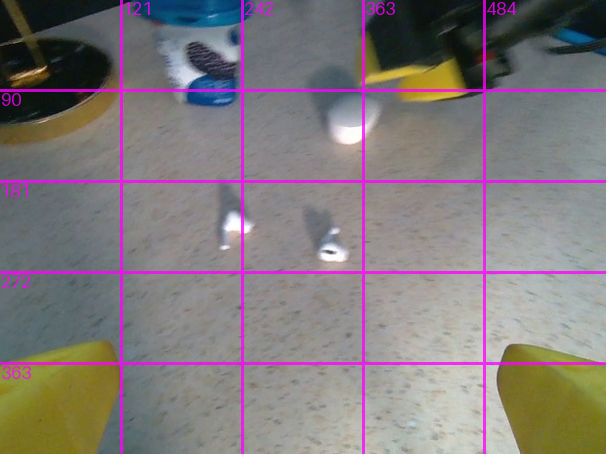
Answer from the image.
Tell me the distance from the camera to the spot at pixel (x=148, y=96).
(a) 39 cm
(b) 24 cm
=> a
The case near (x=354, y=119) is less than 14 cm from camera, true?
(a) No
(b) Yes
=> a
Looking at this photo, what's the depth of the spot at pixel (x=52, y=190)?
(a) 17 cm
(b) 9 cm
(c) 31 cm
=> c
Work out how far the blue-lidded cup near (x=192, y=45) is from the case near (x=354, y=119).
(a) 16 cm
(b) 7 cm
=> a
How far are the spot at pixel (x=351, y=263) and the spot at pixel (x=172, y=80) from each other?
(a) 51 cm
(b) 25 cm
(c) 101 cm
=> b
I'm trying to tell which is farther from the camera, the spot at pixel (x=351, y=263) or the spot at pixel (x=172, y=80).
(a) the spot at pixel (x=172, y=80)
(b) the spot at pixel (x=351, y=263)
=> a
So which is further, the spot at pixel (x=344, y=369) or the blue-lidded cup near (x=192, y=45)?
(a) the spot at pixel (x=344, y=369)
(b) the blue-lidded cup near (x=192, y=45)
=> b
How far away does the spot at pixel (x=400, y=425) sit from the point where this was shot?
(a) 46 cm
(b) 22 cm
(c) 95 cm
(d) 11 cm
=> b
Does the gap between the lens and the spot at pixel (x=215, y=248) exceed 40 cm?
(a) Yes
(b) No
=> b
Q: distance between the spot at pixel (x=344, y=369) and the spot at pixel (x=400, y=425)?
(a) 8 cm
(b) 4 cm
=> b
